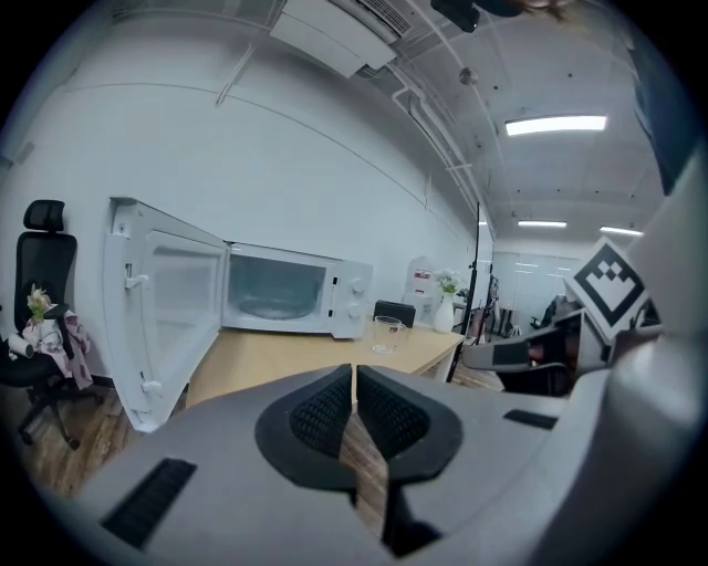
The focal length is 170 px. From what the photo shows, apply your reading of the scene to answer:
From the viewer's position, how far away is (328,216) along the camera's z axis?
52.41 inches

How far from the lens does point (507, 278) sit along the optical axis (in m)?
3.891

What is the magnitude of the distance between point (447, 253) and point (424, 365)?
3.135 m

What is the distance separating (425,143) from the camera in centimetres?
223.3

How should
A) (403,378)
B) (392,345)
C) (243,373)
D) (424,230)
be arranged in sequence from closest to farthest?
1. (403,378)
2. (243,373)
3. (392,345)
4. (424,230)

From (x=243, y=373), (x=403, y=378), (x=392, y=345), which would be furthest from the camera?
(x=392, y=345)

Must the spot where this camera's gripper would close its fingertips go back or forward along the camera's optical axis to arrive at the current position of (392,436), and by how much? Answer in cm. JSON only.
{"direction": "back", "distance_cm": 4.2}

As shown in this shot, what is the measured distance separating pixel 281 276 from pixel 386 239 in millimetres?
1410

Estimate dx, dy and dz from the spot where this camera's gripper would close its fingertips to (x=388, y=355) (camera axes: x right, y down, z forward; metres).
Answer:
(0.099, 0.162, 0.356)

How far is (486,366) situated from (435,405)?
0.092 metres

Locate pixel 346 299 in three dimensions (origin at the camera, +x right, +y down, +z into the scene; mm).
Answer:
(-18, 49, 503)

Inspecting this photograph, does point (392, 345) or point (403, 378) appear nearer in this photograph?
point (403, 378)

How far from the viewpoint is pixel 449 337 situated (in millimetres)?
701

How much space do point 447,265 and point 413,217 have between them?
1.501 meters

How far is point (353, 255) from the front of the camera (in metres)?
1.553

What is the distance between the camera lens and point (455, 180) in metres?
2.288

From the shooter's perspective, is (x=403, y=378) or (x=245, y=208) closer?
(x=403, y=378)

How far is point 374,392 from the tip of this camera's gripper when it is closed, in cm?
2.8

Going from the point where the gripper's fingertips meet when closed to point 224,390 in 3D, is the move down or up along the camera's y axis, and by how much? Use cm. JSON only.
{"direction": "down", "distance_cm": 12.5}

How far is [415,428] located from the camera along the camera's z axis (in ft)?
0.186

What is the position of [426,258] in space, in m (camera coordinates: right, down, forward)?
(0.989, -0.333, 2.117)

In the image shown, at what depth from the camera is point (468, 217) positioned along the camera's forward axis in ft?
12.377

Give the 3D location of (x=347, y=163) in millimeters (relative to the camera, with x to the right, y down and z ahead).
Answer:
(-44, -1142, 1389)

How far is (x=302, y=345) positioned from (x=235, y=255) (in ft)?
1.044

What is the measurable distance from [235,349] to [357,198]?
156.1 cm

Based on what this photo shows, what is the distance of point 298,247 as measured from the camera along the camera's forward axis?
1203 mm

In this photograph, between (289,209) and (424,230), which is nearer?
(289,209)
